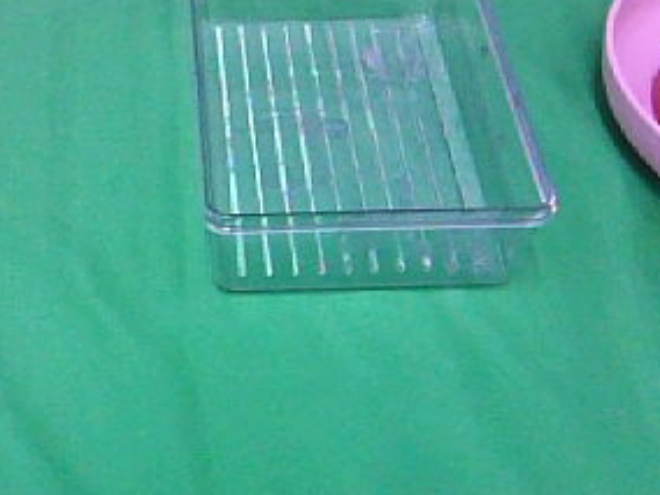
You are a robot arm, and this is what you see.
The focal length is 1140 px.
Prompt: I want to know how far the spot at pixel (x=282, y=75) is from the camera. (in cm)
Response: 55.1 centimetres

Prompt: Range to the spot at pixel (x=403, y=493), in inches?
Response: 16.1 inches

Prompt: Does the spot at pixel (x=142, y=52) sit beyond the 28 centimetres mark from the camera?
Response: Yes

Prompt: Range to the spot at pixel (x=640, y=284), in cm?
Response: 48.6 centimetres

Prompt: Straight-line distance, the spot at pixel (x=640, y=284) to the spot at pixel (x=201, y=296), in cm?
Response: 18.0 centimetres

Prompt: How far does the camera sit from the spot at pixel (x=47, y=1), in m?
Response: 0.571 metres

